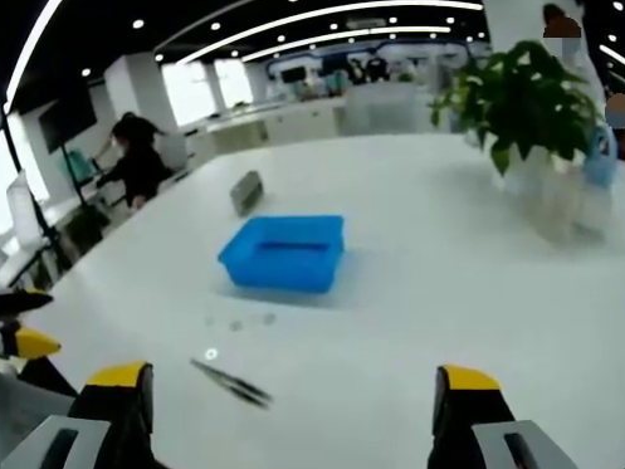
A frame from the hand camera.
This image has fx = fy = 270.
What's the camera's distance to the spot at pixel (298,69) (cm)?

around 446.3 centimeters

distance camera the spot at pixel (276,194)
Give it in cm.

around 67.7 centimeters

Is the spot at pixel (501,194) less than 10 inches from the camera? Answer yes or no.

no

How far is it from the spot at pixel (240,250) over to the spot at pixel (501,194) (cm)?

around 56.3 centimeters

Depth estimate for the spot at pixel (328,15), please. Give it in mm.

around 3834 millimeters

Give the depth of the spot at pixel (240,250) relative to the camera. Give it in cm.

around 42.2 centimeters

